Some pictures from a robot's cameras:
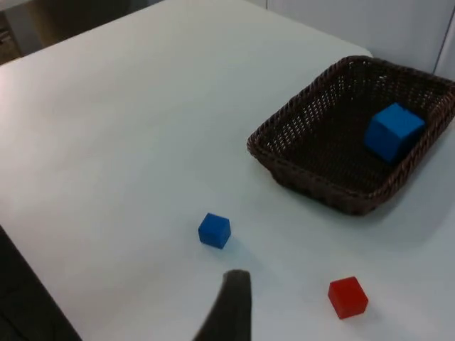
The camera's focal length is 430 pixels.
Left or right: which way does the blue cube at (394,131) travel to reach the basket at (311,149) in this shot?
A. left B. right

A

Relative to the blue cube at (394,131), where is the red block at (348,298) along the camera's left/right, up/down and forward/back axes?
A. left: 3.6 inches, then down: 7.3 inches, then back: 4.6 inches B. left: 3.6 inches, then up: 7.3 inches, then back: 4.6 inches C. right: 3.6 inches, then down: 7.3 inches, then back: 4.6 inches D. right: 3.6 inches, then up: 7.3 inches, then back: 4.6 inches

A

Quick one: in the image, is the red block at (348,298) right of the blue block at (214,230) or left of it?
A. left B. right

B

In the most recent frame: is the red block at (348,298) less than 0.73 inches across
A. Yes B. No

B

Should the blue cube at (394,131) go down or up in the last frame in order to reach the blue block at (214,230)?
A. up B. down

B

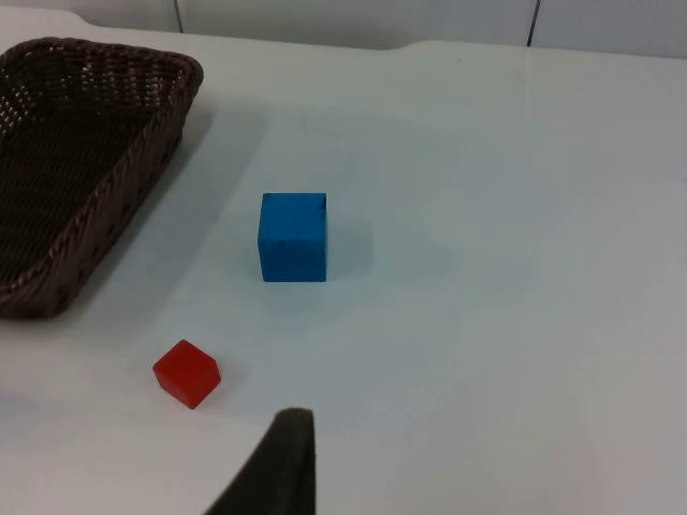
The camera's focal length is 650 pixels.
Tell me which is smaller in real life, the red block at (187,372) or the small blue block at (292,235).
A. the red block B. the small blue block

A

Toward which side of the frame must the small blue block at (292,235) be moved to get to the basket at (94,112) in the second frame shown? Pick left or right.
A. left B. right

A

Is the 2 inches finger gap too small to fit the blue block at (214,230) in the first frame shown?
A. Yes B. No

B

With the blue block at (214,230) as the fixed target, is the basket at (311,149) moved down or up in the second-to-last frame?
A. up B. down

B

